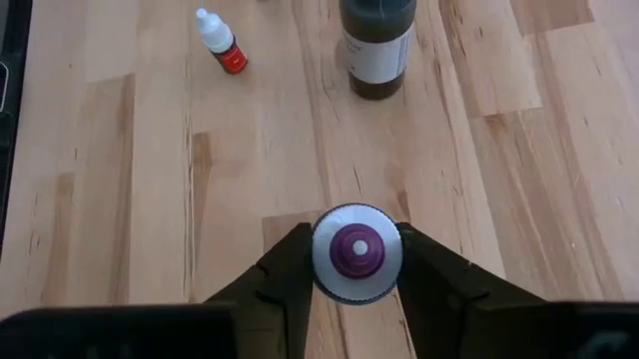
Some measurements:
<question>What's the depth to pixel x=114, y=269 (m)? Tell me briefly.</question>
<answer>It's roughly 0.203 m from the lens.</answer>
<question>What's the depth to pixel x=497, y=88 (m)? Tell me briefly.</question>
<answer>It's roughly 0.197 m from the lens.</answer>
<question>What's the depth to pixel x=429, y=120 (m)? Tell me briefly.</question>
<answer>It's roughly 0.198 m from the lens.</answer>
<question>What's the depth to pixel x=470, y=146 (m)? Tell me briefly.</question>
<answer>It's roughly 0.191 m from the lens.</answer>
